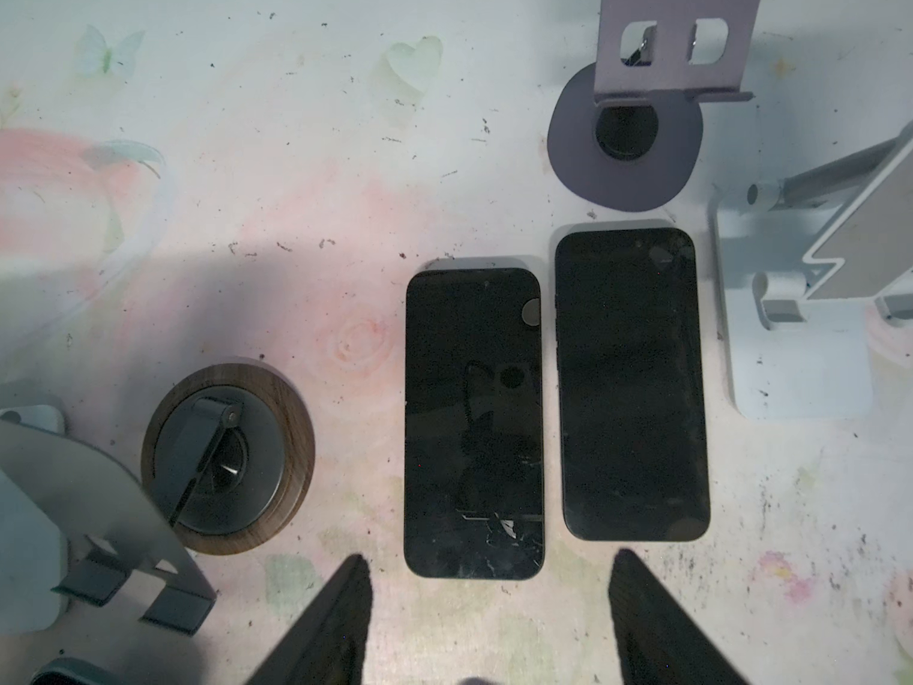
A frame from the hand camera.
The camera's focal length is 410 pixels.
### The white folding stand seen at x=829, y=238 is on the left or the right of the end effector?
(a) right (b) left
a

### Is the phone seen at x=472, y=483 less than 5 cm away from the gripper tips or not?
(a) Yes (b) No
b

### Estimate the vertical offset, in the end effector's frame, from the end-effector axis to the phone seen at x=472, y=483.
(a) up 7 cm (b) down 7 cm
b

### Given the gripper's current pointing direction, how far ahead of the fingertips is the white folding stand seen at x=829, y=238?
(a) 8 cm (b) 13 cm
a

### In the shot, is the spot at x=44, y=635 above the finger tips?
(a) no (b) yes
a

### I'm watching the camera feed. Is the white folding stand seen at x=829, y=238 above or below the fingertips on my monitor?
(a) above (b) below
a

